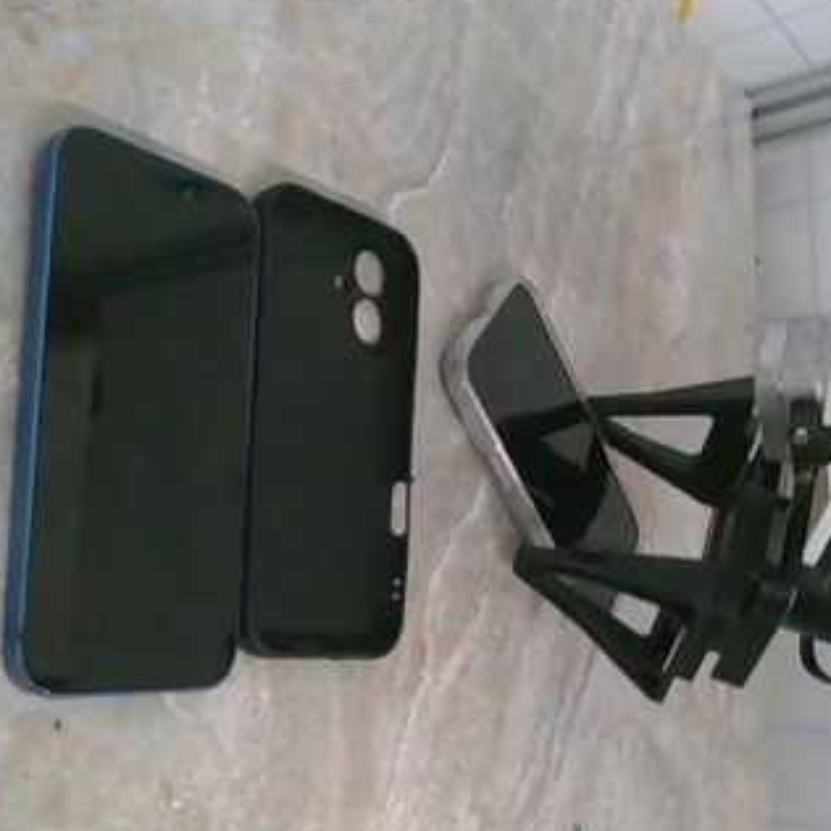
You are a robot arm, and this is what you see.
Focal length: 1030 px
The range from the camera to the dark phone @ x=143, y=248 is 28 centimetres.
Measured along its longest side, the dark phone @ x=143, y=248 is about 14 centimetres.
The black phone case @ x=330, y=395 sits 34 centimetres from the camera.
